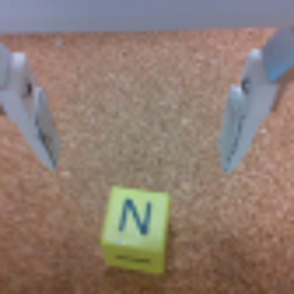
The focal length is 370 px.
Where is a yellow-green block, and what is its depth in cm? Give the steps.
Pixel: (134, 232)
Opposite edges: (107, 225), (166, 234)
Span in the image = √((166 - 107)² + (234 - 225)²) = 60 px
True span ≈ 3.2 cm
Distance = focal length × true span / span in the image = 370 × 3.2 / 60 = 19.7 cm
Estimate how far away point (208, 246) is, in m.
0.227
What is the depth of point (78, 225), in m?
0.236
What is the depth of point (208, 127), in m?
0.281
